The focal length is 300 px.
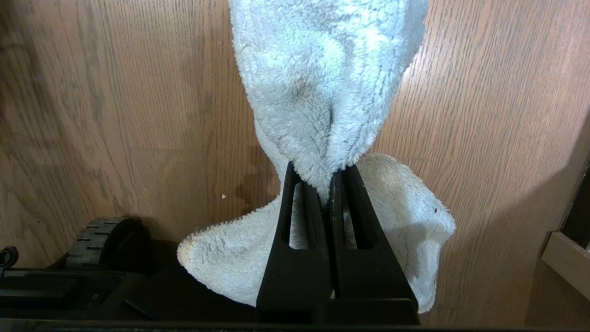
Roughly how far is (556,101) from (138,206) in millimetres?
706

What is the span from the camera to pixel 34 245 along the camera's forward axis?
0.590m

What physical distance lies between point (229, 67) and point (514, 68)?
41.3 cm

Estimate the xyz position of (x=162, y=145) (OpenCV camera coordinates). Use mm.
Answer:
(-222, -45, 499)

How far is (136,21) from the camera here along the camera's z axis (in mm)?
426

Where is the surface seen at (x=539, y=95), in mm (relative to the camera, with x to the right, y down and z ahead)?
(364, -115, 433)

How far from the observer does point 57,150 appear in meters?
0.513

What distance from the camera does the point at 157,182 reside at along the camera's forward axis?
0.525 metres

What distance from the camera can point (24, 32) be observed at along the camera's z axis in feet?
1.457

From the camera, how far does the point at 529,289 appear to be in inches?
22.62

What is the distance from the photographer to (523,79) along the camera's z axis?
42.4cm

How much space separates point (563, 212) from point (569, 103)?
0.192 meters

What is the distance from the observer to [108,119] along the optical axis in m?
0.487

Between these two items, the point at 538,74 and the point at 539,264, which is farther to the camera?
the point at 539,264

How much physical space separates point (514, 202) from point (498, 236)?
70 millimetres

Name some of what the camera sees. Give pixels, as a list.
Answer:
- cloth (322,92)
